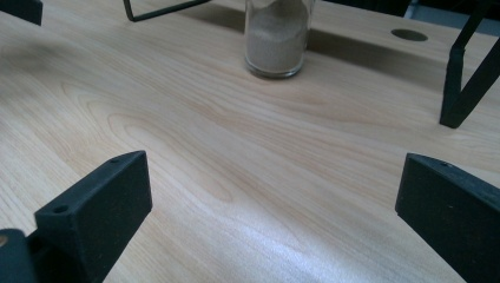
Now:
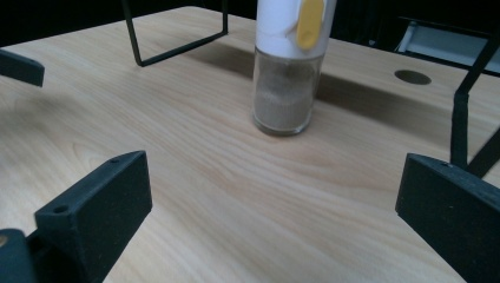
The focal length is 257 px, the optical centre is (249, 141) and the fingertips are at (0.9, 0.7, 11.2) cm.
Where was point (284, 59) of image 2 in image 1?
out of view
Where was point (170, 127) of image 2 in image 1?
[161, 71]
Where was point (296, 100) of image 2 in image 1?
[289, 37]
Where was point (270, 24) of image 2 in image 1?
out of view
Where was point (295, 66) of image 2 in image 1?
[286, 2]
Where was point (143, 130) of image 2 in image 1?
[133, 73]
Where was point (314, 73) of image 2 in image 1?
[306, 9]
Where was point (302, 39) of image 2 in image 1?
out of view
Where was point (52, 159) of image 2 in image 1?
[40, 95]
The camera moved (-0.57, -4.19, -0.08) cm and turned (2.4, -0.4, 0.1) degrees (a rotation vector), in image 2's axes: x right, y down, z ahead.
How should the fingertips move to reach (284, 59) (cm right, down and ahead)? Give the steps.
In image 1: out of view, so can't triangulate
Estimated depth ≈ 18.4 cm
Right of the camera = (x - centre x) × depth / focal length = (284 - 249) × 18.4 / 257 = 2.5 cm
Down from the camera = (y - centre y) × depth / focal length = (59 - 141) × 18.4 / 257 = -5.9 cm
From the fingertips = (right, down, depth) - fingertips = (2.5, -5.9, 18.4) - (0.9, 0.7, 11.2) = (1.6, -6.6, 7.2) cm
Between the fingers? no
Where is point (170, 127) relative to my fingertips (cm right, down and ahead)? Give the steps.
In image 1: (161, 71)
Lens distortion: small
Without the rotation = (161, 71) rotated by (-2.4, 0.4, -0.1) degrees = (164, 83)
Disparity in y = 83 - 127 = -44 px
Pixels from centre = 83 - 141 = -58 px
Depth = (focal length × move down - pixels from centre × move ahead) / disparity = (257 × (-4.19) - (-58) × (-0.08)) / (-44) = (-1076.83 - 4.64) / (-44) = -1081.47 / (-44) = 24.6 cm
Right of the camera = (x - centre x) × depth / focal length = (170 - 249) × 24.6 / 257 = -7.6 cm
Down from the camera = (y - centre y) × depth / focal length = (127 - 141) × 24.6 / 257 = -1.3 cm
From the fingertips = (right, down, depth) - fingertips = (-7.6, -1.3, 24.6) - (0.9, 0.7, 11.2) = (-8.5, -2.0, 13.4) cm
Between the fingers? no
